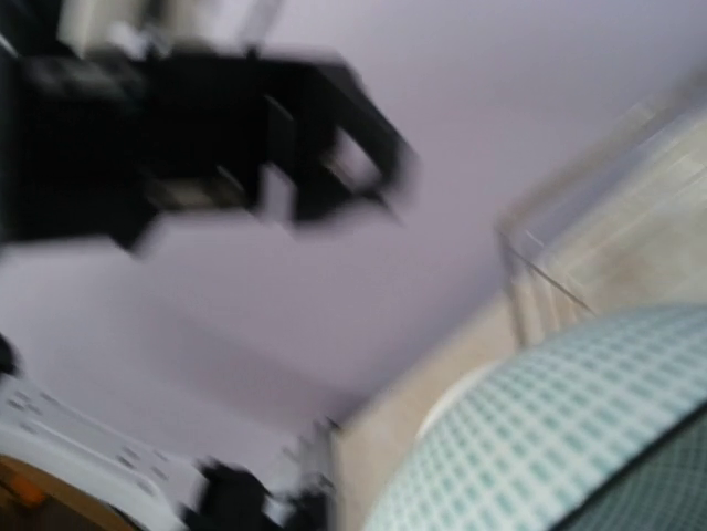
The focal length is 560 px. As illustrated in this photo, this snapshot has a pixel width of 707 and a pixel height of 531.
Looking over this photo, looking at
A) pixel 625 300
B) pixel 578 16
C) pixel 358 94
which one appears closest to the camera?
pixel 358 94

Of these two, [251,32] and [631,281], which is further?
[251,32]

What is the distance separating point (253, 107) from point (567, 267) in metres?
0.459

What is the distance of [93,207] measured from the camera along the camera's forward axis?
0.182 meters

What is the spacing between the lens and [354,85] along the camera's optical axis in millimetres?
185

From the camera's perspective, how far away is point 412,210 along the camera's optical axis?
0.608 meters

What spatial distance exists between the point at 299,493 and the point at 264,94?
20.26 inches

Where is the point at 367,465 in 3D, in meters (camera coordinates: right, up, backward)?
(0.021, -0.219, -0.601)

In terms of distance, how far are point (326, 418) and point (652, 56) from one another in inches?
22.68

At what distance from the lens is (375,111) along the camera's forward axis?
167mm

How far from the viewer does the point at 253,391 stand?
2.251ft

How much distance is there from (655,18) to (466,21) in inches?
8.44

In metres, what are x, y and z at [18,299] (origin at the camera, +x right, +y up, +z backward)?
(-0.408, -0.041, -0.638)

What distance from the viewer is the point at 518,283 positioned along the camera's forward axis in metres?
0.622

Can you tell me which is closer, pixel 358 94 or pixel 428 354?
pixel 358 94

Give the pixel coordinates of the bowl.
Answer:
[552, 443]

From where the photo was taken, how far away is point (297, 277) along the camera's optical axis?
632 millimetres

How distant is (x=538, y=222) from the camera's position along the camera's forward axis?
2.023 ft
